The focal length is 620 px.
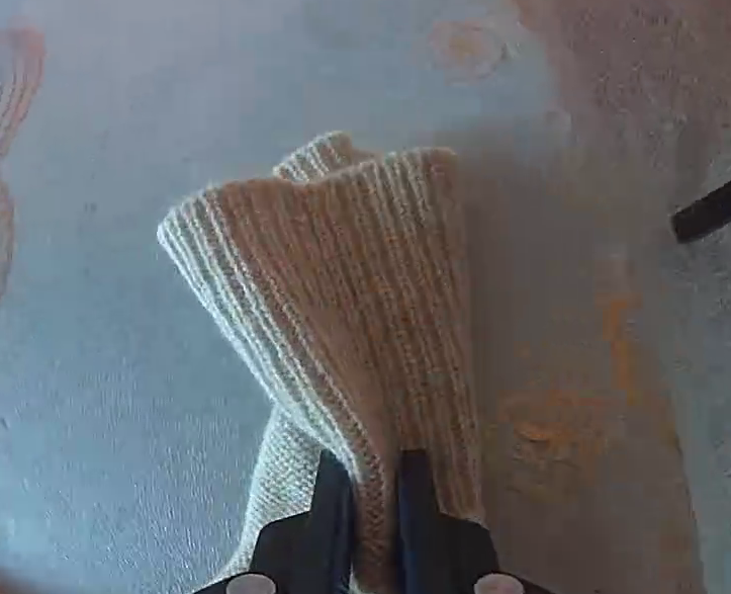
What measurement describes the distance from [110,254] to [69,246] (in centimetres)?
1.9

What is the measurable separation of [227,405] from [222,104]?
9.9 cm

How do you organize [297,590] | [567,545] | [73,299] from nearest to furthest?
[297,590]
[567,545]
[73,299]

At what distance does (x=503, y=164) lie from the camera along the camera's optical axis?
0.563ft

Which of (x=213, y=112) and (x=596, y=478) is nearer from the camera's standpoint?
(x=596, y=478)

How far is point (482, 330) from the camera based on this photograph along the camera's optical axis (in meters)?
0.157

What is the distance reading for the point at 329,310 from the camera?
0.417 ft

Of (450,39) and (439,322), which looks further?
(450,39)

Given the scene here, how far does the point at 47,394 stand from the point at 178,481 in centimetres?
5.6

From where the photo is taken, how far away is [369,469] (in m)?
0.110

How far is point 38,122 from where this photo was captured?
0.723ft

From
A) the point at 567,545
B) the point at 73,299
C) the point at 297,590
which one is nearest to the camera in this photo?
the point at 297,590

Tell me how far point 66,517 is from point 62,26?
214mm

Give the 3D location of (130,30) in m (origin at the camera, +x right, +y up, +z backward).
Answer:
(-0.097, 0.110, -0.227)

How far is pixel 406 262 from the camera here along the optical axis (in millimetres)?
138

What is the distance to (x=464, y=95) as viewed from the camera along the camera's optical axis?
17.6 centimetres

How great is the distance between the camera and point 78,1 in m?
0.250

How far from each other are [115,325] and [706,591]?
0.590ft

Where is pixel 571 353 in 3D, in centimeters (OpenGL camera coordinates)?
(5.2, -1.4, -15.2)

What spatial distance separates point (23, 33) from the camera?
25.4 centimetres

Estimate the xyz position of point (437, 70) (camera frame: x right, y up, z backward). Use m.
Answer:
(0.022, 0.069, -0.180)

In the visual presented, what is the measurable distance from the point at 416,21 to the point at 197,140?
8.1 cm
